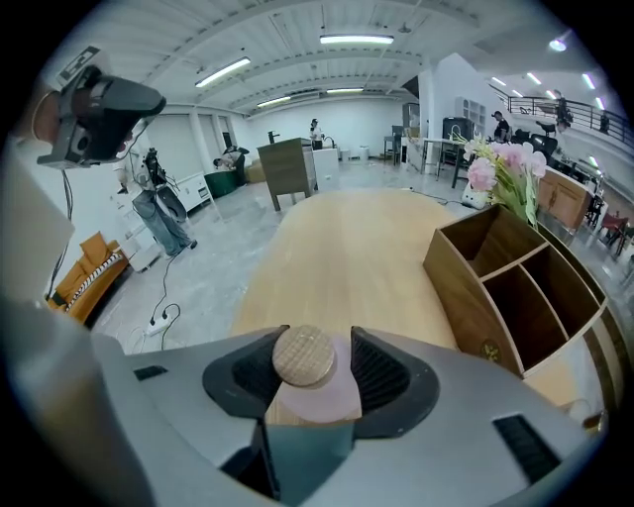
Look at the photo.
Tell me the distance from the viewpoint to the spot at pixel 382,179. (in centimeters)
~245.8 centimeters

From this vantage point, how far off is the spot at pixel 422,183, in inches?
~84.3 inches

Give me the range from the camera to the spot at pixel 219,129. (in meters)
~3.420 meters

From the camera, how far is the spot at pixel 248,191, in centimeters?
~325.3 centimeters

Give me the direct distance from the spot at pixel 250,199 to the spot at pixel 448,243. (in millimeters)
~2998 millimeters

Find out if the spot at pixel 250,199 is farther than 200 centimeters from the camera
yes

